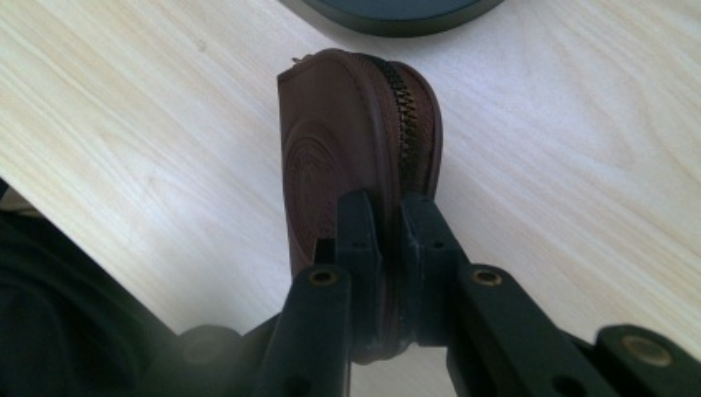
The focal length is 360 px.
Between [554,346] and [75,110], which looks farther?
[75,110]

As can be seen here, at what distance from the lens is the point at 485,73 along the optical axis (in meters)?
0.170

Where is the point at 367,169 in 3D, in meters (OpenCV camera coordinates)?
(0.005, -0.008, 0.100)

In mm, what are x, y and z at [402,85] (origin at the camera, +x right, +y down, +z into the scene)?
(15, -32, 102)

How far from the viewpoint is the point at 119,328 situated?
26.8cm

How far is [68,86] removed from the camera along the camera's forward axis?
210 millimetres

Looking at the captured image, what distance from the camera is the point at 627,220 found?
0.171m

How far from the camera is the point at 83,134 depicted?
0.214m

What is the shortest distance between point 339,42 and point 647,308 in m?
0.202

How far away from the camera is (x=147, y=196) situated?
21.4cm

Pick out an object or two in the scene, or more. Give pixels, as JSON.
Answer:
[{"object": "pouch", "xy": [331, 149]}]

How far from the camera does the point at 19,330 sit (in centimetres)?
26.4

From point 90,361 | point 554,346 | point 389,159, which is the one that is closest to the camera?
point 554,346

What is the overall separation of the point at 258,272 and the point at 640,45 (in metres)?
0.219

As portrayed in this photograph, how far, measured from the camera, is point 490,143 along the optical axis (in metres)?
0.176

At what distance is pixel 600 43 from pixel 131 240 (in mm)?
272

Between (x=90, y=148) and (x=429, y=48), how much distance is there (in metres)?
0.203

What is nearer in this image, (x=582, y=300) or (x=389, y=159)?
(x=389, y=159)
